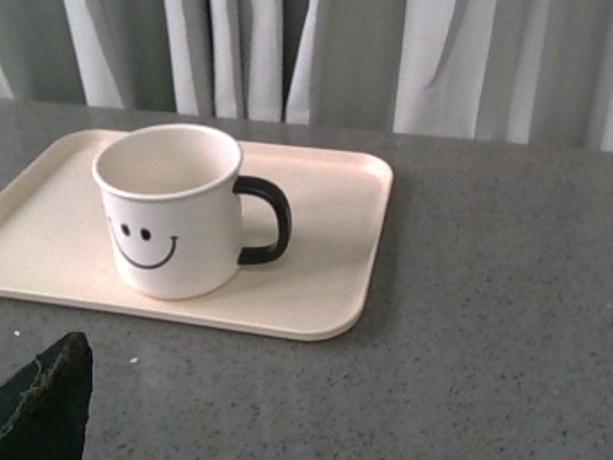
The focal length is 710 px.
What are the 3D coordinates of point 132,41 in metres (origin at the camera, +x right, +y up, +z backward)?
(-0.178, 0.193, -0.720)

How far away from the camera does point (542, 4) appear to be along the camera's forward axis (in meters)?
0.572

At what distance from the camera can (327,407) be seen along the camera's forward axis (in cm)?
40.4

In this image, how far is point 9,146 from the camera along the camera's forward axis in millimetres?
679

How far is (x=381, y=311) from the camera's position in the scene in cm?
46.9

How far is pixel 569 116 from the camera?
64.8 cm

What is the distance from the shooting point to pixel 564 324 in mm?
455

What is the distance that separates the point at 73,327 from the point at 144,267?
6.2 cm

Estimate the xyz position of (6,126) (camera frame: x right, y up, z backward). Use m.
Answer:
(-0.301, 0.104, -0.712)

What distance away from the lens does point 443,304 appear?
0.474 metres

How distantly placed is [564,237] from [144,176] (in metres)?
0.316

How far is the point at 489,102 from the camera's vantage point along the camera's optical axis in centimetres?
63.4

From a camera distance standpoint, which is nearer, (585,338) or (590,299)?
(585,338)

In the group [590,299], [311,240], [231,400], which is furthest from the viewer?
[311,240]

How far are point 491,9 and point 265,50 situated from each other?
21.1 centimetres

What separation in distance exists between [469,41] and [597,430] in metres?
0.344

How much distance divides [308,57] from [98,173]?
0.269m

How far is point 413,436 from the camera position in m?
0.387

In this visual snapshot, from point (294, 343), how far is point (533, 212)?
0.239 meters

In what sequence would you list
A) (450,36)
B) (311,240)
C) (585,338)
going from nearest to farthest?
(585,338) → (311,240) → (450,36)

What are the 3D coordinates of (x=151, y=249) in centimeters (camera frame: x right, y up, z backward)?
(-9.7, -1.2, -44.9)

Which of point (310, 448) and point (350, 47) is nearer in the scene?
point (310, 448)

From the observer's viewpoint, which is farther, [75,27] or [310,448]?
[75,27]
